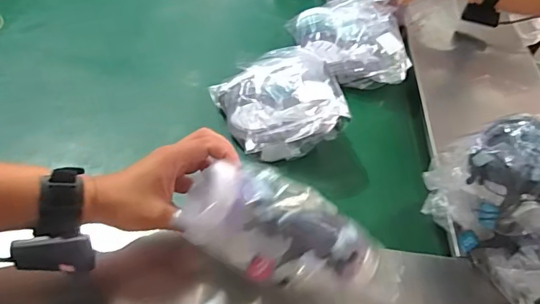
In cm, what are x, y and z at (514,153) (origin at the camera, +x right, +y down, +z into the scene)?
(25.3, 0.2, 47.7)

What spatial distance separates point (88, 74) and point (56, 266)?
451 mm

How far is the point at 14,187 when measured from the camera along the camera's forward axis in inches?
16.30

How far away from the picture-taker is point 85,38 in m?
0.87

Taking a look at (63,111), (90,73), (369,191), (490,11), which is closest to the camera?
(369,191)

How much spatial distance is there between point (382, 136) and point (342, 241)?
38.6 cm

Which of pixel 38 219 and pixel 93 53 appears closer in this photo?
pixel 38 219

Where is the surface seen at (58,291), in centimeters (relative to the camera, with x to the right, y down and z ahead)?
(-23.6, 15.6, 51.8)

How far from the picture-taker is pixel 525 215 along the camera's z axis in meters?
0.45

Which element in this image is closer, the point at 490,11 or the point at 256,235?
the point at 256,235

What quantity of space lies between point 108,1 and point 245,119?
1.623ft

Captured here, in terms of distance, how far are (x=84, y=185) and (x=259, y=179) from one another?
0.17m

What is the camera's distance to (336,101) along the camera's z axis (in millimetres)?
632

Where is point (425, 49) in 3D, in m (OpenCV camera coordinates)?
(0.334, -0.219, 0.997)

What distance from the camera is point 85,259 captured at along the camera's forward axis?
439 millimetres

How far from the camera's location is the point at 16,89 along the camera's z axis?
0.74 metres

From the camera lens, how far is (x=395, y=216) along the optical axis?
0.61 metres

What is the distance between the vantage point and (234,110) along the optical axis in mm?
694

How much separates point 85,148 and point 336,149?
0.37 m

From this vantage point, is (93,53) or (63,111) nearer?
(63,111)

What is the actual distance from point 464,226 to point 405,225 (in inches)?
2.83

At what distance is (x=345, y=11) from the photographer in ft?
2.86

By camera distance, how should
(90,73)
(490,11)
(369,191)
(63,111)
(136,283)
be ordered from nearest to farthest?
(136,283), (369,191), (63,111), (90,73), (490,11)
